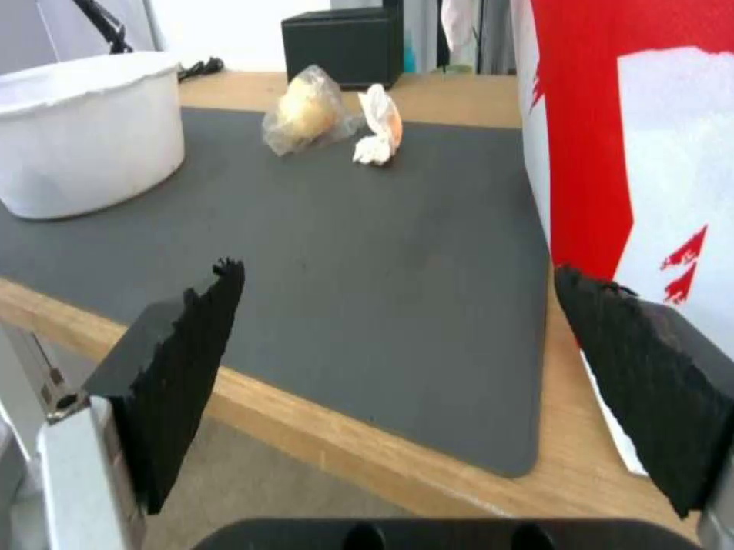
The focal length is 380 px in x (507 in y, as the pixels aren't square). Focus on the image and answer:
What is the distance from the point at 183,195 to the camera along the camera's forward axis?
419 millimetres

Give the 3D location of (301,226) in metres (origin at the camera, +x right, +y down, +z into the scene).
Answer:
(-0.063, -0.036, 0.360)

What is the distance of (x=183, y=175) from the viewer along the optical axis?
0.455 m

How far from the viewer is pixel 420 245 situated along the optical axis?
0.327 metres

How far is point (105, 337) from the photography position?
0.270 meters

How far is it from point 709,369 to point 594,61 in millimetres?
111

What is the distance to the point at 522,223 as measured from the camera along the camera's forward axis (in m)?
0.336

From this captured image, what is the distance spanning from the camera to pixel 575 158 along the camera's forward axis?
17.2cm

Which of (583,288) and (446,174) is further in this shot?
(446,174)

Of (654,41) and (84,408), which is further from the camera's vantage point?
(654,41)

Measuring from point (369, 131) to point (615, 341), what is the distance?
44.8 centimetres

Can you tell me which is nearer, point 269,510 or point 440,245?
point 440,245

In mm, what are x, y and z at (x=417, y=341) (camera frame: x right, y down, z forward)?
(33, 33, 248)

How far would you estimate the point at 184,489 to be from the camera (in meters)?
1.045

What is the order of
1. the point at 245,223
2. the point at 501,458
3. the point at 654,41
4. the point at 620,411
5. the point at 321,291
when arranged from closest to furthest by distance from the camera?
the point at 620,411 → the point at 654,41 → the point at 501,458 → the point at 321,291 → the point at 245,223

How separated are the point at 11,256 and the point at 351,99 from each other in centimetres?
49.6

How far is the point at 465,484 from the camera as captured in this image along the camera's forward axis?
0.601ft

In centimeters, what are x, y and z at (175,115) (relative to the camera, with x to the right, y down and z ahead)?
(-23.1, -14.5, 44.8)

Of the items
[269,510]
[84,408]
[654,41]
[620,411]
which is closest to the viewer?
[84,408]

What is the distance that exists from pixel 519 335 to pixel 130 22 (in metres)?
1.197

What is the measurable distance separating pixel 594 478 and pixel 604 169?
110 millimetres

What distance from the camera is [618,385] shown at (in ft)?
0.313

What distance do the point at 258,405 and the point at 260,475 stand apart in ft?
3.105
